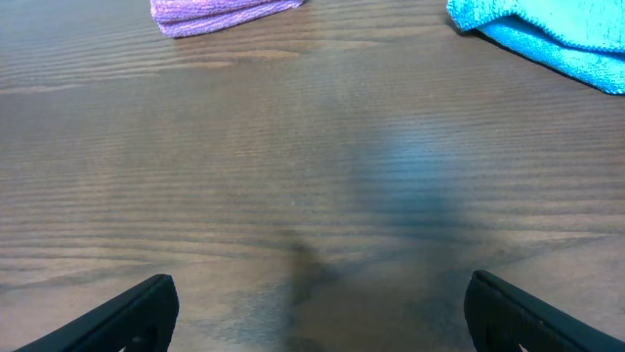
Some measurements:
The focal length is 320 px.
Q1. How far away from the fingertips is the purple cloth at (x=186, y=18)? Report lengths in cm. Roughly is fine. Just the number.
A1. 30

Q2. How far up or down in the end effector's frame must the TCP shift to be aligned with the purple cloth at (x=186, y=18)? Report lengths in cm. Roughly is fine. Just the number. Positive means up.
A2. 8

